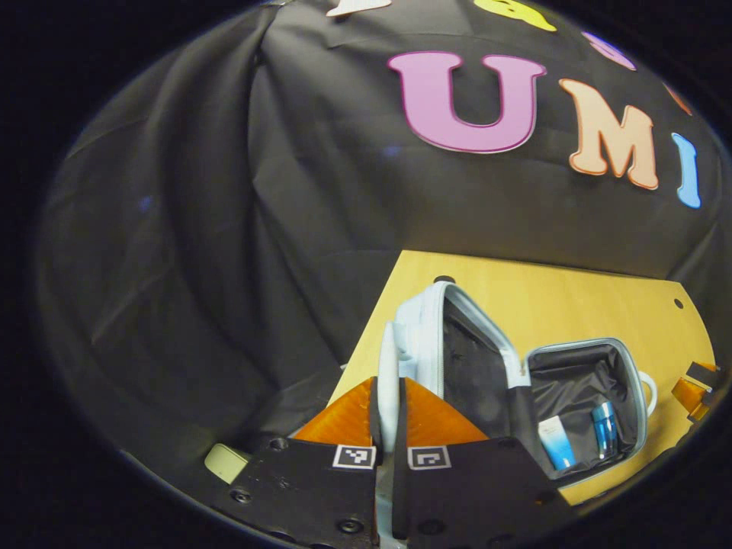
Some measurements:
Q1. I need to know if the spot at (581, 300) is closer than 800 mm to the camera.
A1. yes

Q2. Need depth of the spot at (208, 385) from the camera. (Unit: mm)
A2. 558 mm

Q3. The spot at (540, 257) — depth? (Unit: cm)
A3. 53.8 cm

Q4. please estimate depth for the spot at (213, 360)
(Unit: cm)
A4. 58.0 cm

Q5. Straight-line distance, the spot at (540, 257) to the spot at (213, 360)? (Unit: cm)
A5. 99.4 cm

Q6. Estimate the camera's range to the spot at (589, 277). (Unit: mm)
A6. 475 mm

